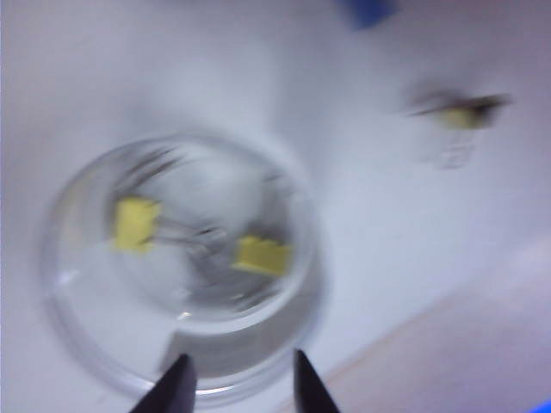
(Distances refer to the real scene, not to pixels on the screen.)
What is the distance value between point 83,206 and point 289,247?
0.10 meters

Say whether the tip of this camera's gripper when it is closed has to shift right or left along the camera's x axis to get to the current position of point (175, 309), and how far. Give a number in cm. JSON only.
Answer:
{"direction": "left", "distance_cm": 4.6}

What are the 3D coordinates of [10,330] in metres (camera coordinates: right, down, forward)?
(-0.138, 0.062, 0.198)

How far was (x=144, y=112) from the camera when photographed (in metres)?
0.18

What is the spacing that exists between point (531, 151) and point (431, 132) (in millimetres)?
53

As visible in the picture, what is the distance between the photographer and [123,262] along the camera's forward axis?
19.4 cm

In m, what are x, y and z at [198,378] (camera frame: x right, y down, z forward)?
(-0.045, 0.091, 0.210)

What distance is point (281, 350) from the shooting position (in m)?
0.21

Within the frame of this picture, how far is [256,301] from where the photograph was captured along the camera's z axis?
0.665ft

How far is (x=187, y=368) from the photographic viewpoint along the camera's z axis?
0.292 ft

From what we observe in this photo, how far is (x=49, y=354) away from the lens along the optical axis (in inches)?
7.94

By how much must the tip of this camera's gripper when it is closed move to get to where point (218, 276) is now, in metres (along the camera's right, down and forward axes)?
(-0.024, -0.003, 0.103)

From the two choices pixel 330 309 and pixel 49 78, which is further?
pixel 330 309

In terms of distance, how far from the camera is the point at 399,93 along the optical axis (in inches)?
7.37

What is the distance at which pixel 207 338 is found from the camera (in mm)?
205

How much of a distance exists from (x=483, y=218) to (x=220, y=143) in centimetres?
13.9

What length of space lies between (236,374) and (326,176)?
0.382ft

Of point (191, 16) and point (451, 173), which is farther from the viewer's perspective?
point (451, 173)

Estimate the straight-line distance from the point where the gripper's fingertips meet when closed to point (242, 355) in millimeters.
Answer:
122

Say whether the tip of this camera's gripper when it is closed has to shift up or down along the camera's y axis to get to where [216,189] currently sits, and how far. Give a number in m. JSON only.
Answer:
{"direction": "up", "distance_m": 0.047}

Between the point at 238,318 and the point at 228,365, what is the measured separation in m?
0.03

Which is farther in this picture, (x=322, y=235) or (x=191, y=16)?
(x=322, y=235)

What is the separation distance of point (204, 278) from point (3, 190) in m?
0.10

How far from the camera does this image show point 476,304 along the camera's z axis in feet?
0.69

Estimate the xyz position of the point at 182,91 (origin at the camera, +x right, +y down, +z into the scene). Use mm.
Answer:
(-46, -53, 180)
